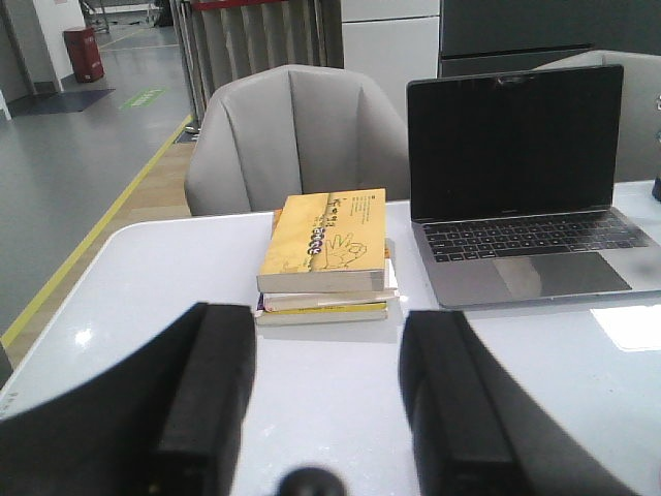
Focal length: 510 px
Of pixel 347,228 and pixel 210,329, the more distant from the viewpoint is pixel 347,228.
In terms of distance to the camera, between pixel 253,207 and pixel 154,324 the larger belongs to pixel 253,207.
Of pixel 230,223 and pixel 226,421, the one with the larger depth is pixel 230,223.
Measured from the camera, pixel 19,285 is 2133 millimetres away.
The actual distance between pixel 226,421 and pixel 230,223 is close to 756 millimetres.
